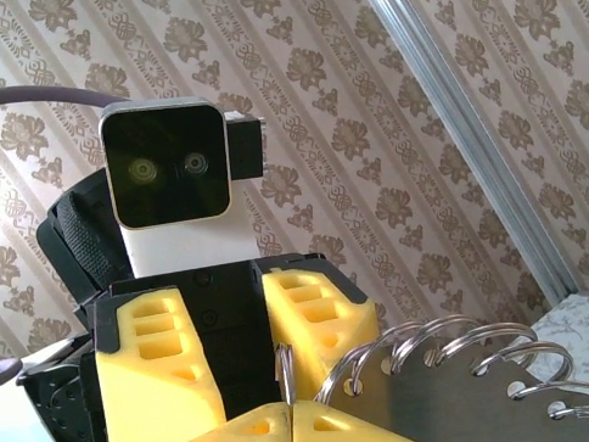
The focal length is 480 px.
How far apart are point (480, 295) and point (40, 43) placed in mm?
819

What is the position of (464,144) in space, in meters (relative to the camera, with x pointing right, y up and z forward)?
(0.292, 0.131, 0.829)

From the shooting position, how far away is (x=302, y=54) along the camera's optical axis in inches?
31.02

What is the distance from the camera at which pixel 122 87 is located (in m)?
0.73

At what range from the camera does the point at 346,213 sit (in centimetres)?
79.5

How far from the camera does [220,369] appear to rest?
0.571ft

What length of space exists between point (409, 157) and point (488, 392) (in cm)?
73.0

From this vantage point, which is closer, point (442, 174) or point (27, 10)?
point (27, 10)

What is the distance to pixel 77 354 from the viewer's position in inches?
11.69

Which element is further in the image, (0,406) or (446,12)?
(446,12)

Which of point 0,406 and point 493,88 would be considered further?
point 493,88

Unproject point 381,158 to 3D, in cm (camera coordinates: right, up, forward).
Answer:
(14.6, 10.4, 81.0)

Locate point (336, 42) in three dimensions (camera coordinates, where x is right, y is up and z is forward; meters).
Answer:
(0.069, 0.295, 0.800)

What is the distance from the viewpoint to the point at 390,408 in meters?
0.12

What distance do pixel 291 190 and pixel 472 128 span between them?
0.33 m

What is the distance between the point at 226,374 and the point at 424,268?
693mm

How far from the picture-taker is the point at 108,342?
4.75 inches

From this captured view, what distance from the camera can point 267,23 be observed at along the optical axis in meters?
0.78

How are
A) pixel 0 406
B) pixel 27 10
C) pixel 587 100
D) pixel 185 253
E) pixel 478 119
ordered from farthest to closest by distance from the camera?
1. pixel 478 119
2. pixel 27 10
3. pixel 587 100
4. pixel 0 406
5. pixel 185 253

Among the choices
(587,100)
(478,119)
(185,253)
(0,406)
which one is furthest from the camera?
(478,119)

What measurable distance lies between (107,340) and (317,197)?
67.2 cm

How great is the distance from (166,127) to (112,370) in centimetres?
8.7

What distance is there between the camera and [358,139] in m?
0.80
